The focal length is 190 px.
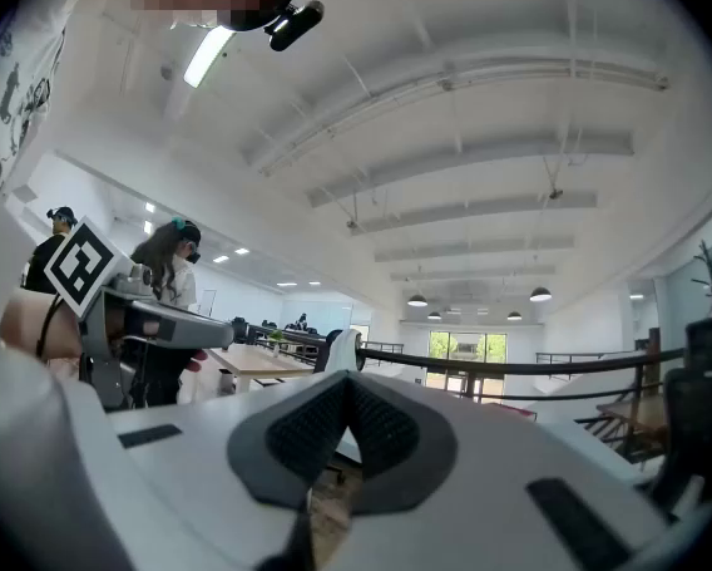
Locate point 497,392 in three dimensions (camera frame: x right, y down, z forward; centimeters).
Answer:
(509.4, 389.8, 540.9)

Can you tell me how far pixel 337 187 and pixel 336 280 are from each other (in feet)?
6.92

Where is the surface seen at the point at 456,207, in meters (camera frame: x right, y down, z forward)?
(2.133, -1.637, 3.535)

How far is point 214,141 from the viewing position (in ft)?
6.75

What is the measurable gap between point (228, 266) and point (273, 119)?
5.53 m

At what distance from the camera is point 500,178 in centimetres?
254.2

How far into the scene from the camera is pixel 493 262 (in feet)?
16.37

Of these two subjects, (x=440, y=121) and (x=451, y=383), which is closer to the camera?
(x=440, y=121)

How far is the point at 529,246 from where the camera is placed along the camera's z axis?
3.81 m

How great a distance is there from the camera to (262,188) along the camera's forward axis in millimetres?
2919

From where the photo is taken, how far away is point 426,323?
22.260 ft

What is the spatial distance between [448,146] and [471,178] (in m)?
0.89

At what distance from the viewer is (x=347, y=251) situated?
4.89 metres

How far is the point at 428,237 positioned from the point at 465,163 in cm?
261.5

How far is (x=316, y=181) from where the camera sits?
3.19 metres

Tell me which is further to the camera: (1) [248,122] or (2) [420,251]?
(2) [420,251]

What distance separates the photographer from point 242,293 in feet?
20.50

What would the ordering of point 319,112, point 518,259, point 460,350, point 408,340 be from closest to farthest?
point 319,112 → point 518,259 → point 460,350 → point 408,340

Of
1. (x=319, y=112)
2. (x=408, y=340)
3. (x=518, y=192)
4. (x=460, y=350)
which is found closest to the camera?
(x=319, y=112)

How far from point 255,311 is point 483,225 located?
7.59 meters

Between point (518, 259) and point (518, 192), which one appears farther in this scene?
point (518, 259)

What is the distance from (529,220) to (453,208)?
1858 mm

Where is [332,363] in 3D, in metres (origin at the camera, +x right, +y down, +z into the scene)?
(-0.179, 0.601, 1.397)
